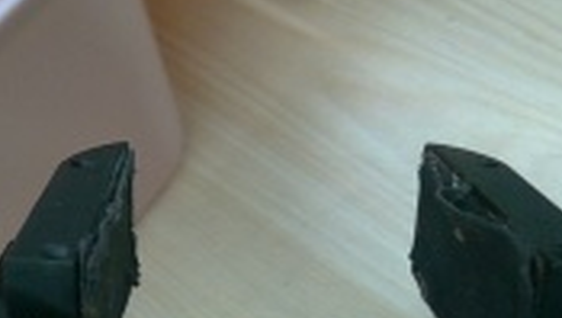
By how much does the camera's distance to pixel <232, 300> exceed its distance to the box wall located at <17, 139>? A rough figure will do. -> 79 mm
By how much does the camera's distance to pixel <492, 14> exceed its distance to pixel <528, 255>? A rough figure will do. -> 186 mm
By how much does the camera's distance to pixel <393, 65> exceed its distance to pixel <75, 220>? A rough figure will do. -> 177 mm
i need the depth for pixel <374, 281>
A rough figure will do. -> 224 mm
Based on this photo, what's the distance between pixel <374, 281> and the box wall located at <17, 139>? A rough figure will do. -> 124 mm
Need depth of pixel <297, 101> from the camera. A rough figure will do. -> 250 mm
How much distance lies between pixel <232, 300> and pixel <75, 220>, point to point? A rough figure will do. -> 150 mm
